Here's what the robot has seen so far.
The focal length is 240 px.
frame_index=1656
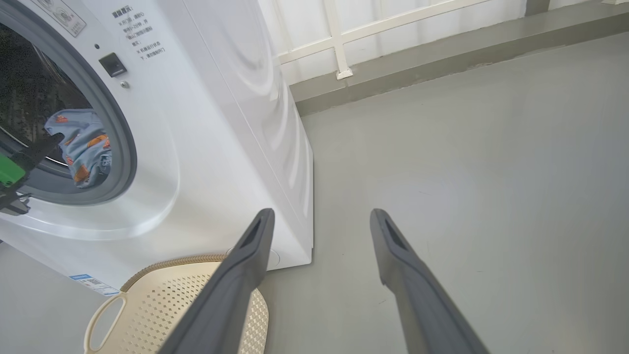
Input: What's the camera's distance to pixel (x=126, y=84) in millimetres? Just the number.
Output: 265
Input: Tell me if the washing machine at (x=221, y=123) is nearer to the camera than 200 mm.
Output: no
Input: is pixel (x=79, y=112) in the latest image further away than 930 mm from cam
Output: no
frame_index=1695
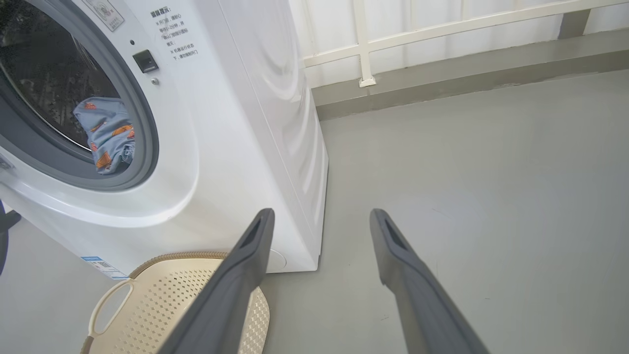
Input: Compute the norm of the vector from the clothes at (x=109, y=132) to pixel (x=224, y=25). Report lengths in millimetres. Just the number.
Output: 306
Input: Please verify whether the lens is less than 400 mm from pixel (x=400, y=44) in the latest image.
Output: no
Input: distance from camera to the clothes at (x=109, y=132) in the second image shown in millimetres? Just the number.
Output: 396
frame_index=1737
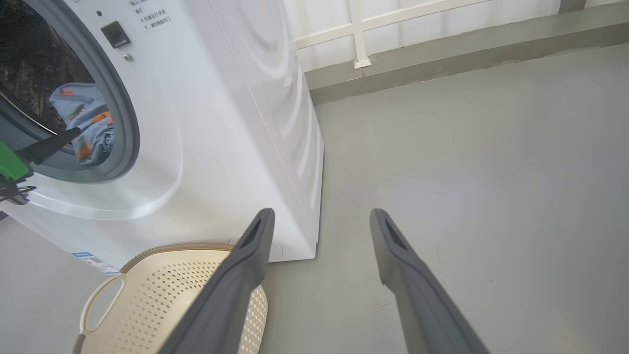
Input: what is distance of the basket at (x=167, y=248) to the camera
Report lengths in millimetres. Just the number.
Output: 436
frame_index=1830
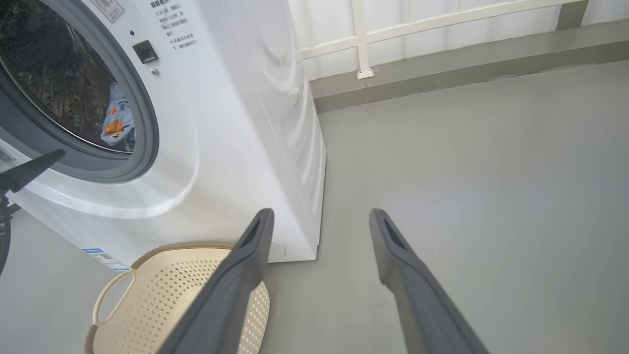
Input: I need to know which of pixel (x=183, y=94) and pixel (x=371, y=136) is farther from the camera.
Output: pixel (x=371, y=136)
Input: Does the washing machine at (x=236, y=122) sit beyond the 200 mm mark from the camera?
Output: yes
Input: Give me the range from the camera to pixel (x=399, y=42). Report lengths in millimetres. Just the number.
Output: 942
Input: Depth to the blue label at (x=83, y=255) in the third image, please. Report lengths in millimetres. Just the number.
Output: 519
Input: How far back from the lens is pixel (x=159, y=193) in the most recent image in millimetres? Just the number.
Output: 415
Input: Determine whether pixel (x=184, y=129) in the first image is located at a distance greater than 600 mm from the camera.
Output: no
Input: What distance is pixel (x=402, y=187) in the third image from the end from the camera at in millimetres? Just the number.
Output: 605
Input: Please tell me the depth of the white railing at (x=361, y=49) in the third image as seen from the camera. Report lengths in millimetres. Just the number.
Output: 872
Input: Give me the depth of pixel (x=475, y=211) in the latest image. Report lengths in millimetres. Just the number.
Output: 482
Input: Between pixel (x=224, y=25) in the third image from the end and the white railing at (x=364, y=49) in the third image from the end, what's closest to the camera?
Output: pixel (x=224, y=25) in the third image from the end
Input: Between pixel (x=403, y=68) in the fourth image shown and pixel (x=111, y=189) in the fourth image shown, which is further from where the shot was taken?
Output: pixel (x=403, y=68) in the fourth image shown
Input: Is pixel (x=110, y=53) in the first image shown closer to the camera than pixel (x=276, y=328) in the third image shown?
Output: yes
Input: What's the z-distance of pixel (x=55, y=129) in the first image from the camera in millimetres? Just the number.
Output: 372
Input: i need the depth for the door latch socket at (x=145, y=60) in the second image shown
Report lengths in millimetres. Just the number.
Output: 259
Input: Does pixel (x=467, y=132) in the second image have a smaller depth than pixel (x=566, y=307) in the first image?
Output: no
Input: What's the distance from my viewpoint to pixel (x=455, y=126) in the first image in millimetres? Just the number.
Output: 664
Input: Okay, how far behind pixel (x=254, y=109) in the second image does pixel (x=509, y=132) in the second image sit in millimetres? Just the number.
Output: 349
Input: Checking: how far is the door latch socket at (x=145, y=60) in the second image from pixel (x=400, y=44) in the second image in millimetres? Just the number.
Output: 878
